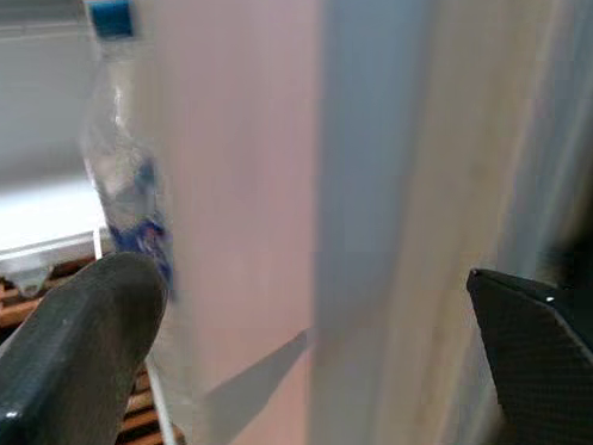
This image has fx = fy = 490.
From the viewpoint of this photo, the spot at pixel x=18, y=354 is 5.9 cm away.
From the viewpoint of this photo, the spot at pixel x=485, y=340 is 9.5 cm away.
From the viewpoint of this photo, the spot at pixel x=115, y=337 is 7.5 cm away.
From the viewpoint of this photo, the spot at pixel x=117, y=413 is 7.7 cm away.
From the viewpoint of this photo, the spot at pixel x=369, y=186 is 11.4 cm away.
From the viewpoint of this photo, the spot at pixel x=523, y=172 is 10.4 cm away.
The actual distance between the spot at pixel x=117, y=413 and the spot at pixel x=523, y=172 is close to 9.1 cm.
